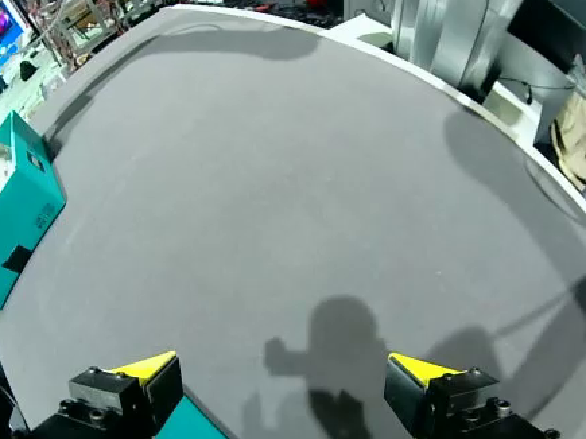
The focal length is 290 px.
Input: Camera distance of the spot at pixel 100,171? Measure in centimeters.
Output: The spot at pixel 100,171 appears at a camera distance of 42.7 centimeters.
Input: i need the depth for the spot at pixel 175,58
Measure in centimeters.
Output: Looking through the camera, the spot at pixel 175,58 is about 55.7 centimeters away.
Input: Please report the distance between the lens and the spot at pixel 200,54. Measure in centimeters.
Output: The camera sees the spot at pixel 200,54 at a depth of 54.8 centimeters.
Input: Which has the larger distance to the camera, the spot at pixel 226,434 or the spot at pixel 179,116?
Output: Ranking the spot at pixel 226,434 and the spot at pixel 179,116 by depth, the farther comes out as the spot at pixel 179,116.
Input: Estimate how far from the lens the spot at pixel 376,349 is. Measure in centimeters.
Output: From the viewpoint of this photo, the spot at pixel 376,349 is 27.4 centimeters away.
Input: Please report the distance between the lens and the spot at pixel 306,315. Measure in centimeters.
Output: From the lens, the spot at pixel 306,315 is about 29.7 centimeters away.
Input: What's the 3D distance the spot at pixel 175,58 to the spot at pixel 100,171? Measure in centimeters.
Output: A string stretched from the spot at pixel 175,58 to the spot at pixel 100,171 would measure 32.7 centimeters.
